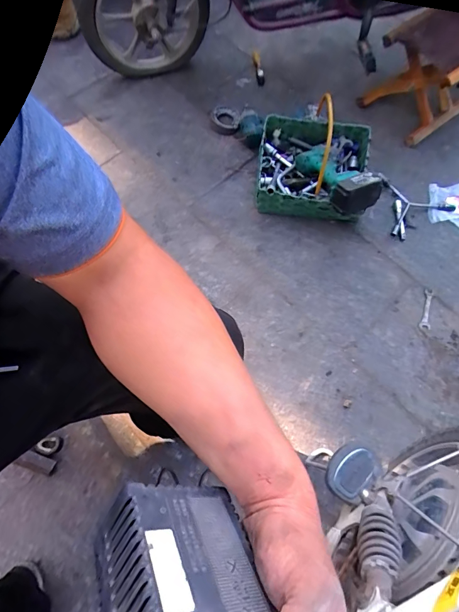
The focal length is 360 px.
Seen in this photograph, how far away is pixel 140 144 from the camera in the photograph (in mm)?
1171

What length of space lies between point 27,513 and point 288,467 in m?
0.782

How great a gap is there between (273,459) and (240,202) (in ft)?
3.006

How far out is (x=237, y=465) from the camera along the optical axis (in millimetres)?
272

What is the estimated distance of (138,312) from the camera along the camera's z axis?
295 mm

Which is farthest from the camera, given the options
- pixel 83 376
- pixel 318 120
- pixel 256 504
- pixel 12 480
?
pixel 318 120

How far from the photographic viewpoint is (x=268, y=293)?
97.3 cm

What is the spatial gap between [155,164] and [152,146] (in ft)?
0.280

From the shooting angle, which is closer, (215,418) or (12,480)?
(215,418)

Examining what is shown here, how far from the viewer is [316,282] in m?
0.991

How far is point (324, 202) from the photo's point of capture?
0.961m

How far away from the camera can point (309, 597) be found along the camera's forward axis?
19.3 cm

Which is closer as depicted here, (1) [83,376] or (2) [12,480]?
(1) [83,376]

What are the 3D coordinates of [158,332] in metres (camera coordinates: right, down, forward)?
(-0.058, 0.022, 0.291)

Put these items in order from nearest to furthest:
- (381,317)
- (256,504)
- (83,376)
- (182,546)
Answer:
(182,546) < (256,504) < (83,376) < (381,317)

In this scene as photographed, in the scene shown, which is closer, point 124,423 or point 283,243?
point 124,423

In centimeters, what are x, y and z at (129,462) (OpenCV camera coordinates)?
(-22.4, 35.0, 79.7)

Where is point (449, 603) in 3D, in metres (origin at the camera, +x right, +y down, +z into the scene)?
(0.178, 0.241, 0.289)

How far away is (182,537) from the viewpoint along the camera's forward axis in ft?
0.777

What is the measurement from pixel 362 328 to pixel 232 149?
0.700 meters

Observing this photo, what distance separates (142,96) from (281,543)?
4.520ft

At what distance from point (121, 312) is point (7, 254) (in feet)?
0.301

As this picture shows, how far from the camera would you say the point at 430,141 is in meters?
1.176
